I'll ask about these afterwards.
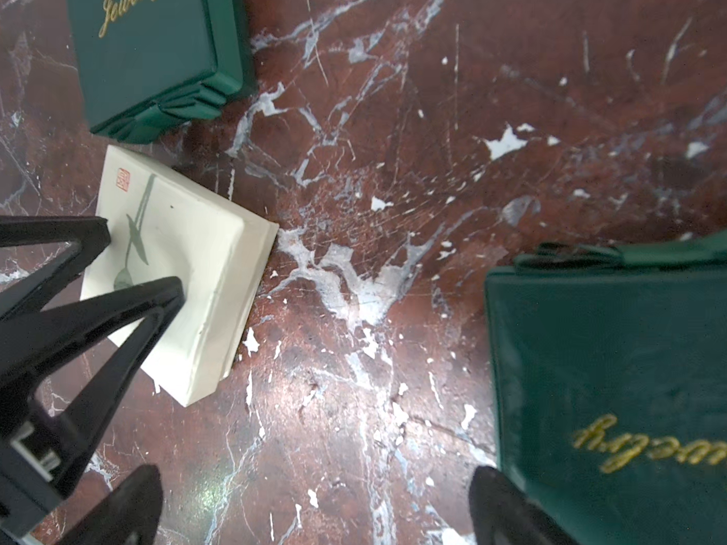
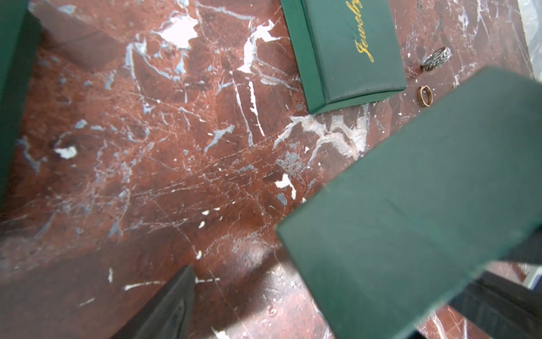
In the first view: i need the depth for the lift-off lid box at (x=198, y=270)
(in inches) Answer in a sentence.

Relative to the camera, the lift-off lid box at (x=198, y=270) sits at a depth of 5.6 inches.

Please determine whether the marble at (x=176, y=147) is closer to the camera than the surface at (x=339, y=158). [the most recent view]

yes

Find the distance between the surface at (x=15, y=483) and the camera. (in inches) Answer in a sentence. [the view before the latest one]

From where the picture was taken, the surface at (x=15, y=483) is about 3.3 inches away.

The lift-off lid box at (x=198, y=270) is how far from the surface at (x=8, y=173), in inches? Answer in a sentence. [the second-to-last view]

The direct distance between the surface at (x=8, y=173) and the lift-off lid box at (x=198, y=270) works out to 9.4 inches.

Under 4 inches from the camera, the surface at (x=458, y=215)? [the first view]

no

